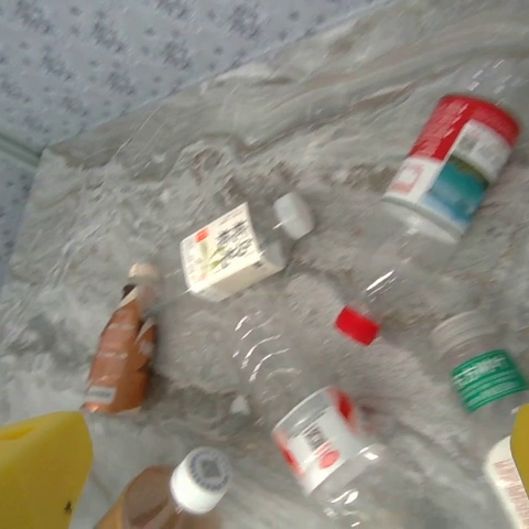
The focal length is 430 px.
How far is the brown bottle @ column 198, row 478 from the end effector fingertips (centimeters)? Number only.
17.0
